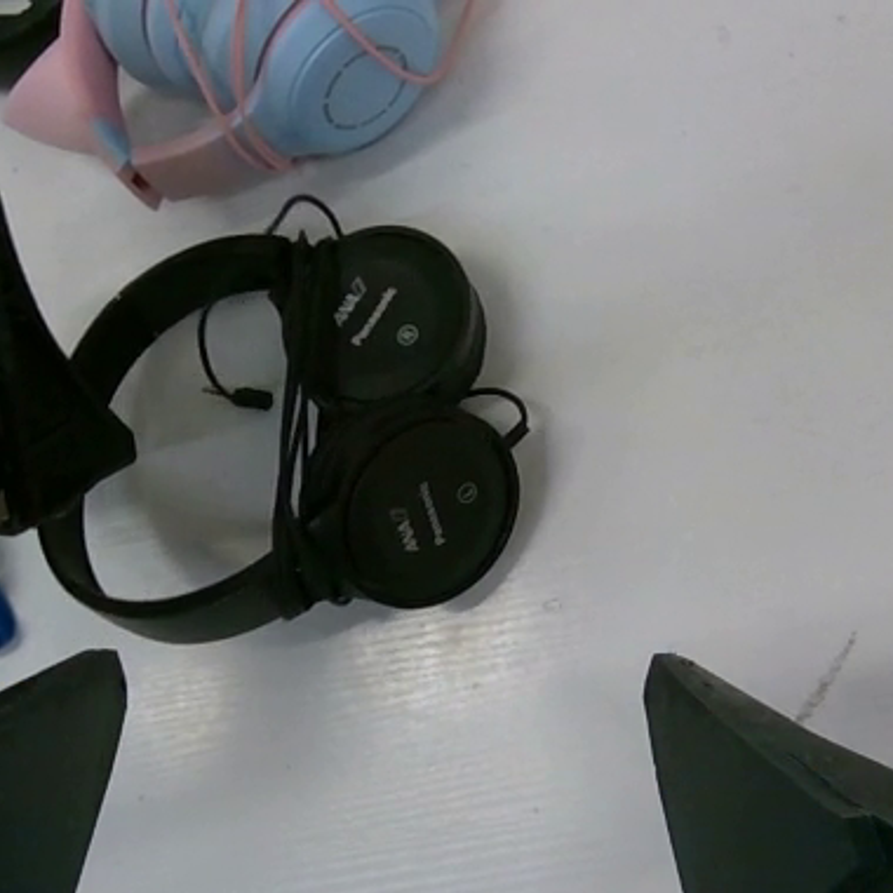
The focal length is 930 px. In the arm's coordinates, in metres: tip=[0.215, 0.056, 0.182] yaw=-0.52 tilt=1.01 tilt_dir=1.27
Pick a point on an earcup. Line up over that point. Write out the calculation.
Earcup: at (330, 99)
Where the gripper would land: (566, 664)
Error right in the picture ≈ -0.067 m
Error up in the picture ≈ 0.186 m
Picture right, in the arm's axes = (cos(yaw), sin(yaw)) = (cos(-0.52), sin(-0.52)) = (0.868, -0.497)
Picture up, in the arm's axes = (-sin(yaw), cos(yaw)) = (0.497, 0.868)
Move = error right × picture right + error up × picture up = -0.067 × (0.868, -0.497) + 0.186 × (0.497, 0.868) = (0.034, 0.195) m
Goal = tip + move = (0.215, 0.056) + (0.034, 0.195) = (0.249, 0.251) m
Distance to move = √(0.034² + 0.195²) = 0.198 m
Already lined up (within 0.02 m)? 0.198 ≥ 0.02, so no
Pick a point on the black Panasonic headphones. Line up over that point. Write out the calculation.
Black Panasonic headphones: at (403, 504)
Where the gripper would land: (566, 664)
Error right in the picture ≈ -0.044 m
Error up in the picture ≈ 0.050 m
Picture right, in the arm's axes = (cos(yaw), sin(yaw)) = (cos(-0.52), sin(-0.52)) = (0.868, -0.497)
Picture up, in the arm's axes = (-sin(yaw), cos(yaw)) = (0.497, 0.868)
Move = error right × picture right + error up × picture up = -0.044 × (0.868, -0.497) + 0.050 × (0.497, 0.868) = (-0.013, 0.065) m
Goal = tip + move = (0.215, 0.056) + (-0.013, 0.065) = (0.202, 0.121) m
Distance to move = √((-0.013)² + 0.065²) = 0.066 m
Already lined up (within 0.02 m)? 0.066 ≥ 0.02, so no
